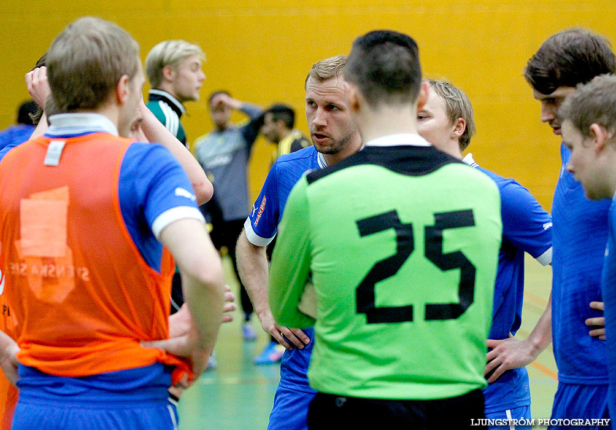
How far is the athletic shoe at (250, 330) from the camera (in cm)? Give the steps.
Edges: (249, 320), (249, 341)
Real size across the line of sight ~ 20.8 cm
Apparent size = 341 - 320 = 21 px
Focal length ~ 1300 px
Distance = focal length * real size / apparent size = 1300 * 20.8 / 21 = 1287.6 cm
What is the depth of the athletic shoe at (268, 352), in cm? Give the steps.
Edges: (277, 343), (257, 364)
Real size across the line of sight ~ 26.8 cm
Apparent size = sqrt((277 - 257)**2 + (364 - 343)**2) = 29 px
Distance = focal length * real size / apparent size = 1300 * 26.8 / 29 = 1201.4 cm
